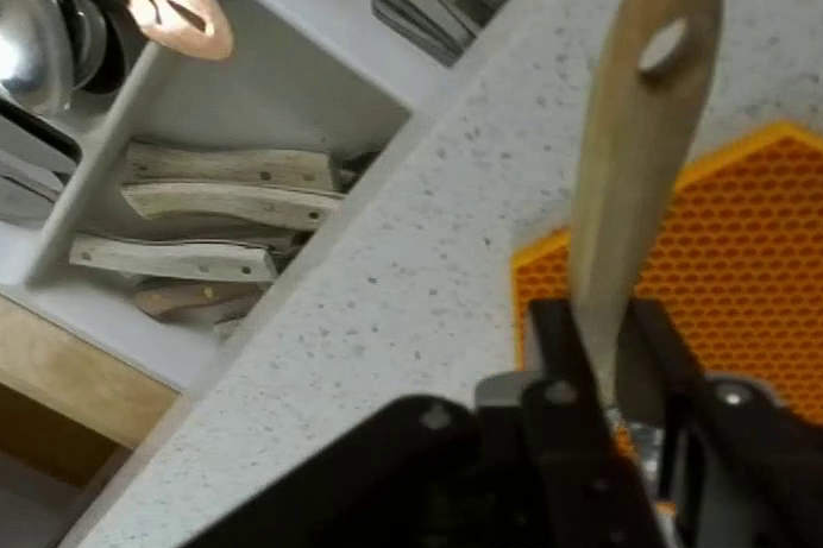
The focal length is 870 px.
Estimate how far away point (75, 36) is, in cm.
40.0
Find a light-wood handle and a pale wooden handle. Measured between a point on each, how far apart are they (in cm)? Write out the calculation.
Light-wood handle: pixel (652, 80), depth: about 14.1 cm
Pale wooden handle: pixel (299, 169), depth: about 46.4 cm
Offset across the image: about 11.0 cm
Depth offset = 46.4 - 14.1 = 32.3 cm
Total distance = sqrt(offset across the image^2 + depth offset^2) = sqrt(11.0^2 + 32.3^2) = 34.1 cm
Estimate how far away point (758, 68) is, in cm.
25.2
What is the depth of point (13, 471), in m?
1.923
